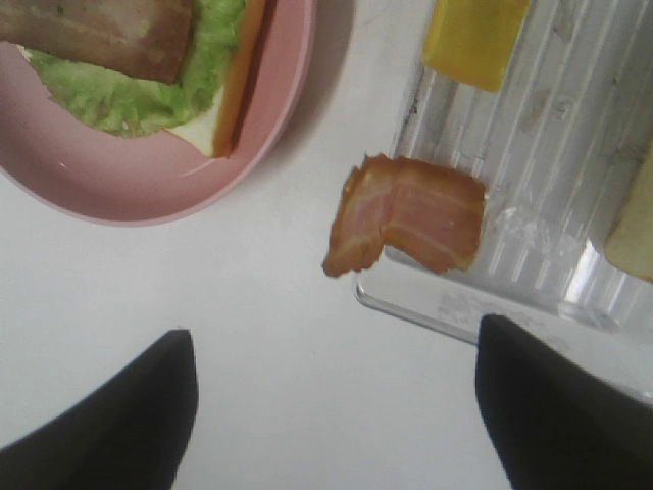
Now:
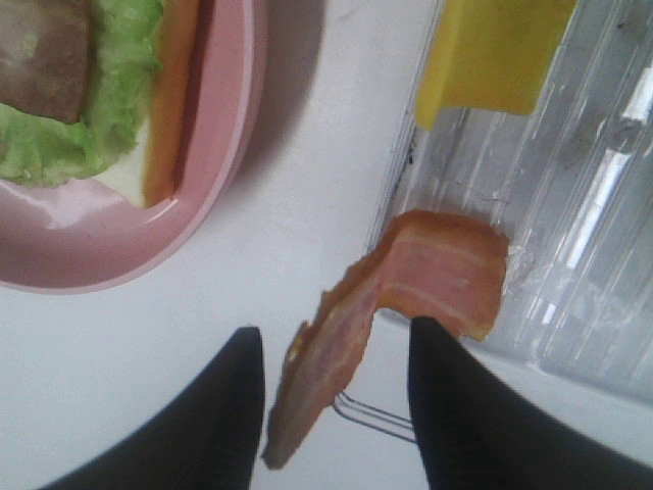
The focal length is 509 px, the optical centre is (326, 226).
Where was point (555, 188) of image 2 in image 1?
[517, 147]
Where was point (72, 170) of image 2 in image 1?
[163, 122]
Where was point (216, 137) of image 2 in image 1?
[270, 103]
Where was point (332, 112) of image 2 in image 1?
[355, 92]
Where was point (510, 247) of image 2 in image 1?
[486, 193]
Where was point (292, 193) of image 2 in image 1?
[321, 155]
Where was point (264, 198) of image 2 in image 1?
[299, 160]
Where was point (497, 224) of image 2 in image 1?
[476, 176]
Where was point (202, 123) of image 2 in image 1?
[259, 95]
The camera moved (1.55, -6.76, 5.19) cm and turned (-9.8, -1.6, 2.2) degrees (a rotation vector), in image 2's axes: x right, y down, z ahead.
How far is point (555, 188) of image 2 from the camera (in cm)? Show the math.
In image 1: (517, 147)
Lens distortion: small
Without the rotation = (517, 147) rotated by (9.8, 1.6, -2.2) degrees = (537, 45)
Parallax in y = 45 - 188 = -143 px
Pixels from centre = 45 - 226 = -181 px
Depth = (focal length * move down - pixels from centre * move ahead) / parallax = (509 * (-6.76) - (-181) * 5.19) / (-143) = (-3440.84 - (-939.39)) / (-143) = -2501.45 / (-143) = 17.5 cm
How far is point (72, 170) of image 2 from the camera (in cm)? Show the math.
In image 1: (163, 122)
Lens distortion: small
Without the rotation = (163, 122) rotated by (9.8, 1.6, -2.2) degrees = (165, 35)
Parallax in y = 35 - 170 = -135 px
Pixels from centre = 35 - 226 = -191 px
Depth = (focal length * move down - pixels from centre * move ahead) / parallax = (509 * (-6.76) - (-191) * 5.19) / (-135) = (-3440.84 - (-991.29)) / (-135) = -2449.55 / (-135) = 18.1 cm
